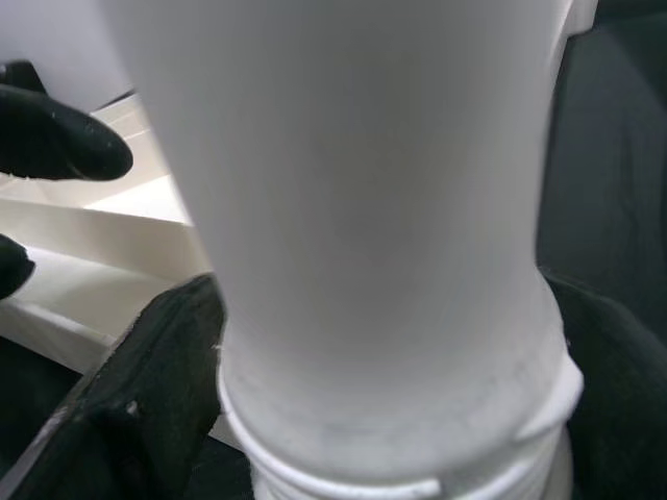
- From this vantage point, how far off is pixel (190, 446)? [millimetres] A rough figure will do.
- about 64 millimeters
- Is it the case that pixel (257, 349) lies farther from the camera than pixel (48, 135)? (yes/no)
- no
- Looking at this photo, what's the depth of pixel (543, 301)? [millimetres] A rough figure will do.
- about 64 millimeters
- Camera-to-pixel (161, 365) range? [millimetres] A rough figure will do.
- about 61 millimeters
